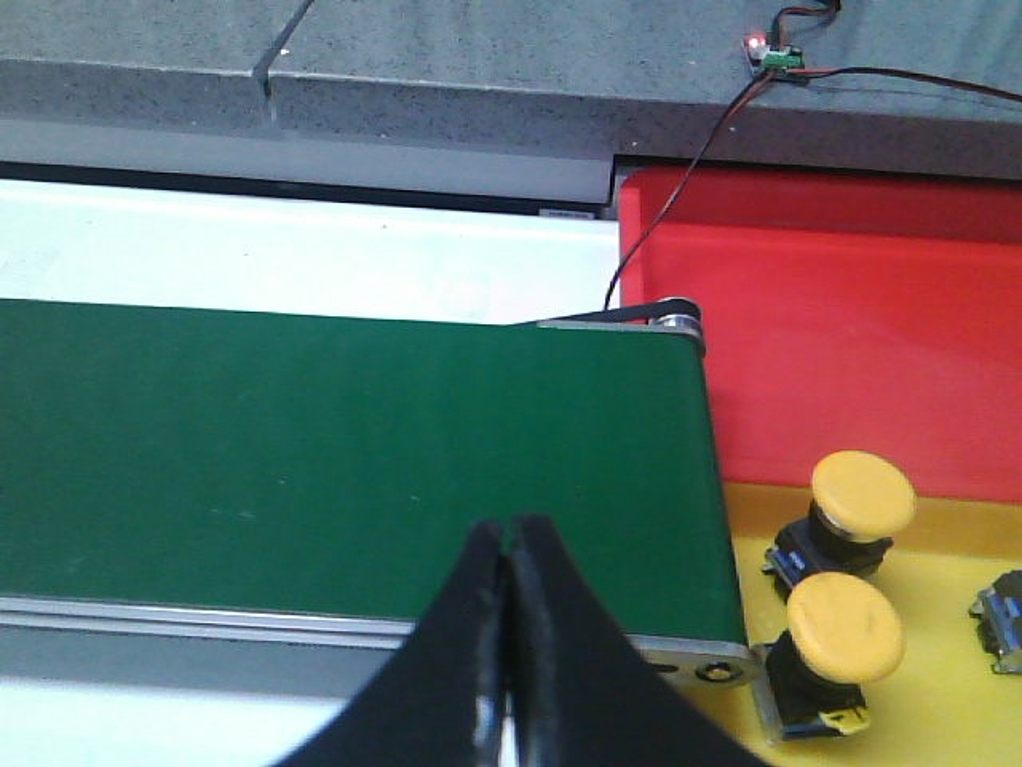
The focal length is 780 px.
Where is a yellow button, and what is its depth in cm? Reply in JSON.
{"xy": [847, 630], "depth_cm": 26.2}
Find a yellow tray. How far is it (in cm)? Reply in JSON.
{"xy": [942, 710], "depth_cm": 31.7}
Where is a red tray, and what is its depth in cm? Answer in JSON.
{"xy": [859, 296], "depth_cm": 48.9}
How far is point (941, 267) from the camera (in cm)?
50.8
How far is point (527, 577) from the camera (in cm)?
9.3
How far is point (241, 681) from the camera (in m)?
0.324
